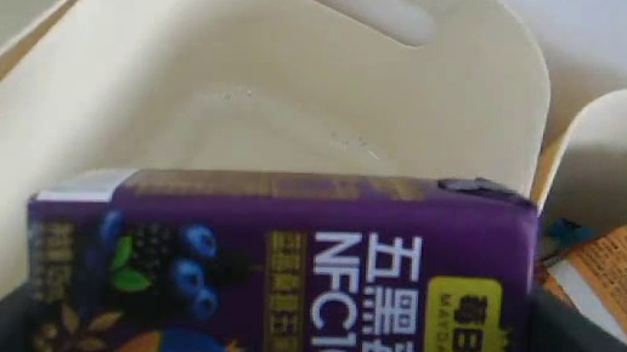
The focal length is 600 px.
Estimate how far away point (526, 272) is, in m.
0.082
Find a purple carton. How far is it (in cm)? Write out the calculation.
Position in the image: (226, 318)
Endpoints: (30, 319), (526, 319)
Apparent size = 526 − 30 = 496 px
Physical size ≈ 6.7 cm
Distance from the camera = focal length × physical size / apparent size = 600 × 6.7 / 496 = 8.1 cm
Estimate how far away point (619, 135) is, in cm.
29.0
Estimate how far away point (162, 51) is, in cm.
30.4
